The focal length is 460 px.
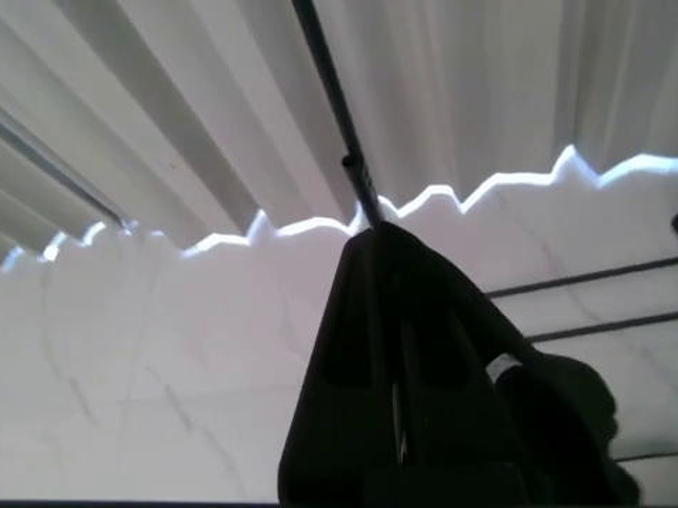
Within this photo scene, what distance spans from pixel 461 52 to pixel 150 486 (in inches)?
53.87

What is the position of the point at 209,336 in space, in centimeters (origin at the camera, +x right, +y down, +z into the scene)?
(-39.9, 25.6, 142.3)

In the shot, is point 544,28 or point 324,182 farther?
point 324,182

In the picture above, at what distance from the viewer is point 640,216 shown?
1267mm

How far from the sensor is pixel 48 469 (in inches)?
53.29

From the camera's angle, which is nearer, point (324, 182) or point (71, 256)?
point (324, 182)

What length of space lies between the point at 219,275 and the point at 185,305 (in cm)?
14.5

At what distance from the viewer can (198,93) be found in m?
1.116

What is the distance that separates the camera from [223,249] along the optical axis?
1.556m

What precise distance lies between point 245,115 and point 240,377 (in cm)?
73.4

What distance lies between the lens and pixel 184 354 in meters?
1.418

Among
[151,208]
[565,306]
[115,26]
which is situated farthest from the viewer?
[151,208]

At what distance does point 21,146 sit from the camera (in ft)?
4.254

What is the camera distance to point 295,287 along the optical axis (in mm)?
1424

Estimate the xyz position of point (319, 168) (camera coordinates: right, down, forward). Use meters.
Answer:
(-0.053, -0.244, 1.314)

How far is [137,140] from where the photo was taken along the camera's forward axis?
4.008 feet

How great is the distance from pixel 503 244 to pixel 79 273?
147.1 cm

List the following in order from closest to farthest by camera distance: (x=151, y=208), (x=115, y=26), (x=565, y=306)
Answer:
1. (x=115, y=26)
2. (x=565, y=306)
3. (x=151, y=208)

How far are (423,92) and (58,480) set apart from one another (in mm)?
1492

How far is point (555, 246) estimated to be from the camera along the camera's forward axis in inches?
50.88

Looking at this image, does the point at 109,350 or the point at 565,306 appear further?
the point at 109,350

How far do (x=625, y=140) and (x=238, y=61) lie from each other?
1071 mm

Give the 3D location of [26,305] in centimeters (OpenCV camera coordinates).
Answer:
(-114.8, 19.0, 167.5)
